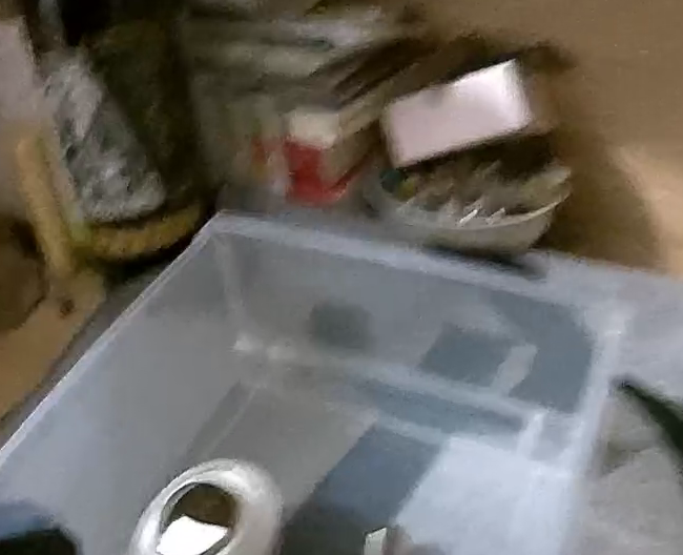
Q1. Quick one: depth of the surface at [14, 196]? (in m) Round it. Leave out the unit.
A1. 0.41

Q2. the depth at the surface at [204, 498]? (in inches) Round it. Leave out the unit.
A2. 8

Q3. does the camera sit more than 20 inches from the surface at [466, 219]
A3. no

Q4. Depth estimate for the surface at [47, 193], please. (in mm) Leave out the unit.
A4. 371

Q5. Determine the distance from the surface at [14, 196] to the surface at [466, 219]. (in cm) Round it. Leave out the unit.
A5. 31

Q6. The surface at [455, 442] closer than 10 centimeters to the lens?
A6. no

